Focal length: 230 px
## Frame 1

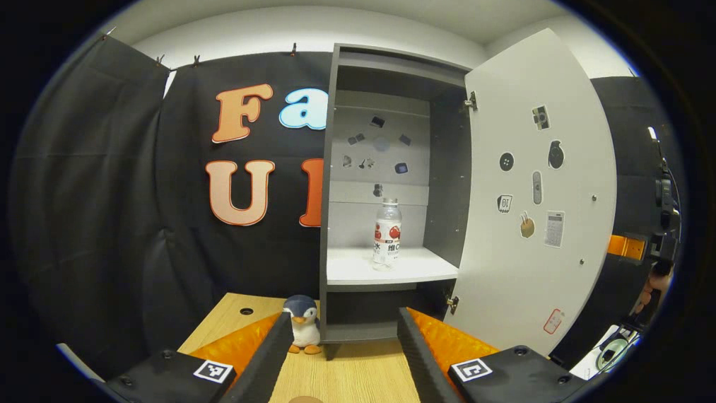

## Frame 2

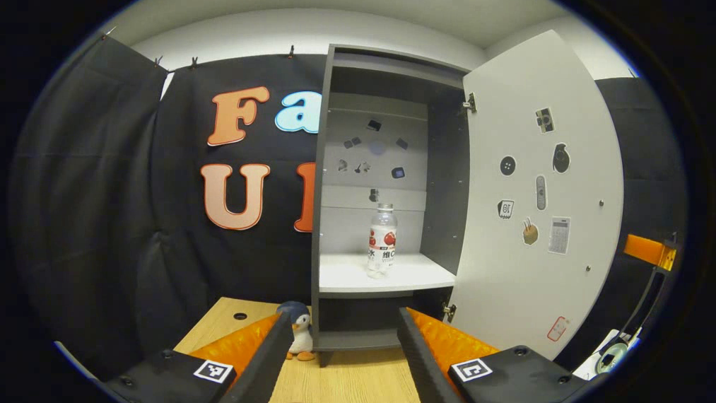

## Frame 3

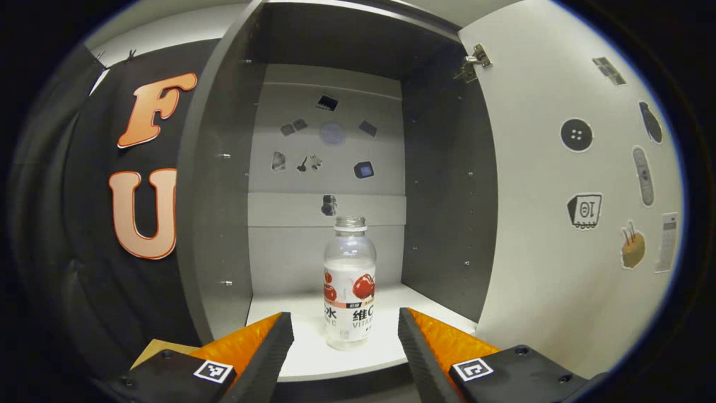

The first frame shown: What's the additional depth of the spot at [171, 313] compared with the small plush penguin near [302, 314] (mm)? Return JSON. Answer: {"result_mm": 93}
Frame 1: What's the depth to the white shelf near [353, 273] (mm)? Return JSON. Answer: {"result_mm": 543}
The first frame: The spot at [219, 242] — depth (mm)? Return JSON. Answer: {"result_mm": 847}
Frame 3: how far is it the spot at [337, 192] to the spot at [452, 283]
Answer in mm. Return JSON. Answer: {"result_mm": 258}
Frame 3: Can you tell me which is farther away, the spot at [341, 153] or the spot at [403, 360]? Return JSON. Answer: {"result": "spot at [341, 153]"}
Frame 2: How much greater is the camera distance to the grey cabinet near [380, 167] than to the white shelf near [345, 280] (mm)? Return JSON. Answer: {"result_mm": 284}
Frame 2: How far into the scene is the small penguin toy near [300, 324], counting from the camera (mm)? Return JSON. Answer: {"result_mm": 550}
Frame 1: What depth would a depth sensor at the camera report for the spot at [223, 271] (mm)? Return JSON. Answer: {"result_mm": 858}
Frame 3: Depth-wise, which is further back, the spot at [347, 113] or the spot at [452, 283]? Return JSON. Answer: {"result": "spot at [347, 113]"}
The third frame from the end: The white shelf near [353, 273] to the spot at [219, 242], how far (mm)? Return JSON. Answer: {"result_mm": 671}
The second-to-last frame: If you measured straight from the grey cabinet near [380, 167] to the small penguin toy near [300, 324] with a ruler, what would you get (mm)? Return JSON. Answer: {"result_mm": 651}
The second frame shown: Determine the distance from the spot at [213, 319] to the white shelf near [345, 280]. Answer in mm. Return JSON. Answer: {"result_mm": 619}
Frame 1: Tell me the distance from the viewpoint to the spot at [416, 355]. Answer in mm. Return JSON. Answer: {"result_mm": 91}
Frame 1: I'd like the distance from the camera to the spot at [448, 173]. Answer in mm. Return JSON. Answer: {"result_mm": 693}
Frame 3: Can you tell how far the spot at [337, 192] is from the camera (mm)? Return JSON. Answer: {"result_mm": 378}
